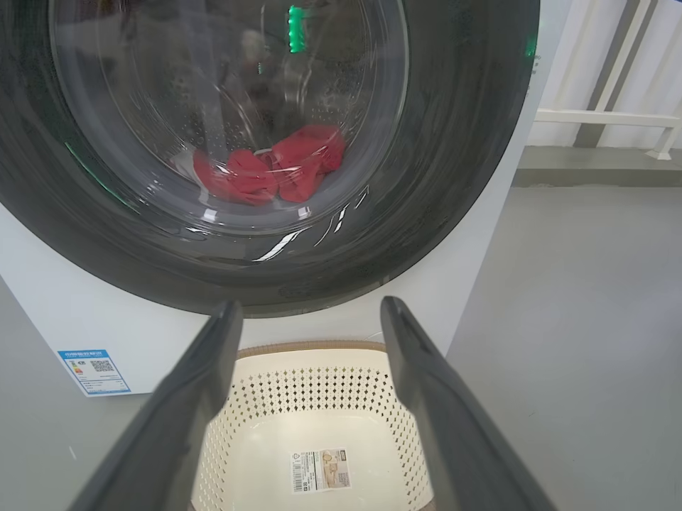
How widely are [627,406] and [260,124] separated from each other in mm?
786

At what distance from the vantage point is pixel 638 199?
138.4cm

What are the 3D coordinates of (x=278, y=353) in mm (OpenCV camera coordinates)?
(-92, 147, 500)

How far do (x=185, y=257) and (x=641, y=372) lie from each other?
86.7 cm

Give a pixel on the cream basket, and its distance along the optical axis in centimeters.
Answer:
(309, 350), 50.7 centimeters

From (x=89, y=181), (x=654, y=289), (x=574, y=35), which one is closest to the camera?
(x=89, y=181)

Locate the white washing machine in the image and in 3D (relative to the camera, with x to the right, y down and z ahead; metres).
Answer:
(46, 306), at (-0.381, 0.065, 0.418)

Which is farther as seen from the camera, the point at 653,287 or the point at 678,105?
the point at 678,105

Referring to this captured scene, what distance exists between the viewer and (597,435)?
573mm

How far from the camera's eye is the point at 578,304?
2.794ft

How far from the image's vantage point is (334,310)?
500 mm

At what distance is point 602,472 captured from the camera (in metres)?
0.523

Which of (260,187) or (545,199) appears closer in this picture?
(260,187)

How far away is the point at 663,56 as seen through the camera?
1.370 metres

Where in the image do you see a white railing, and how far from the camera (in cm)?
(615, 117), 147.4 cm

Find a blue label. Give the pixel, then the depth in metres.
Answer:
(94, 370), 0.502 metres

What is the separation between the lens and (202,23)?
1.133 ft

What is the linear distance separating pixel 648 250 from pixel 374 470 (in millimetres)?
1114

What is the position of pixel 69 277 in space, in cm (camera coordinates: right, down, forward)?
(-33.1, 2.6, 39.9)

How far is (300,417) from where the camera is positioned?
22.02 inches

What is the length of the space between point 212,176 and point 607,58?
5.393ft
